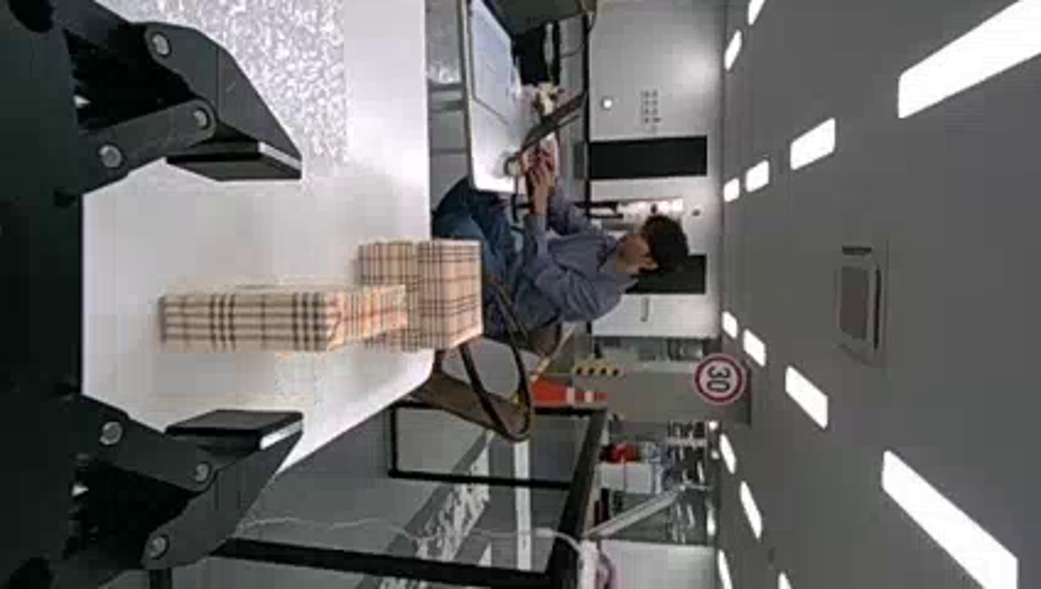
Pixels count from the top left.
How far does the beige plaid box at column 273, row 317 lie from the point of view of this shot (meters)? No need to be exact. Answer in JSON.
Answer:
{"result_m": 0.28}
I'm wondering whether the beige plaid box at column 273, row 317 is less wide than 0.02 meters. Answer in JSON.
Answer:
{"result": false}
